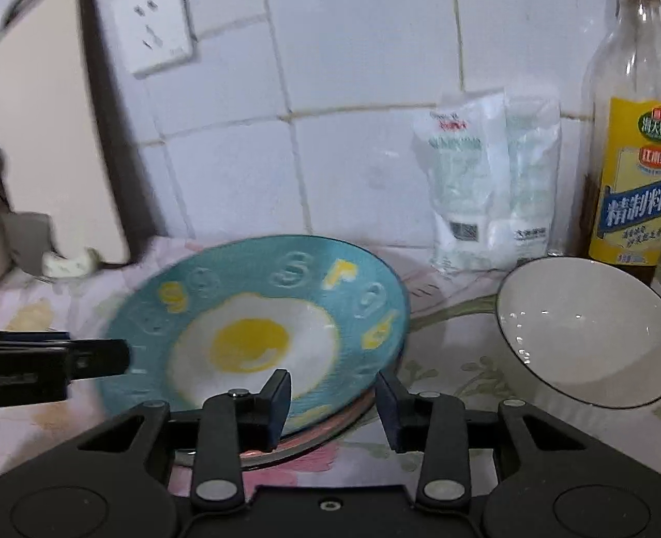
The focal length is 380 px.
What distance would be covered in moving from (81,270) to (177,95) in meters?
0.240

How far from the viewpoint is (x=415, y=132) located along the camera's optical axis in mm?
275

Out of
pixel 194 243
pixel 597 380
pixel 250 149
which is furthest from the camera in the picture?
pixel 194 243

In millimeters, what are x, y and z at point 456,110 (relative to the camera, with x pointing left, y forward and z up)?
(-94, 262, 120)

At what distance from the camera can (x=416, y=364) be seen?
0.785ft

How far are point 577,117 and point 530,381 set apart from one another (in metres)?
0.229

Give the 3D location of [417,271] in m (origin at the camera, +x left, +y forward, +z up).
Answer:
(-0.075, 0.325, -0.001)

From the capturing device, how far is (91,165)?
0.357 meters

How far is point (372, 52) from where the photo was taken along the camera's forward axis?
0.274 metres

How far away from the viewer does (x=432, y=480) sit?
2.29 inches

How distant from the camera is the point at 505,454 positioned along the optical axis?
73 millimetres

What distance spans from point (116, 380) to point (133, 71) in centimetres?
30.9

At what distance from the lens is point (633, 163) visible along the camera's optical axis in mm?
200

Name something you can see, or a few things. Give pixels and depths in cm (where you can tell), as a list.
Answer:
- white bag (491, 182): 26.6 cm
- pink-rimmed plate (315, 444)

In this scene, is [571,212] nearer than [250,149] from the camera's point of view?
Yes

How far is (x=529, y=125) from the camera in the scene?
0.816 feet

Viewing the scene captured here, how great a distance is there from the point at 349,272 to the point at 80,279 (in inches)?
13.72
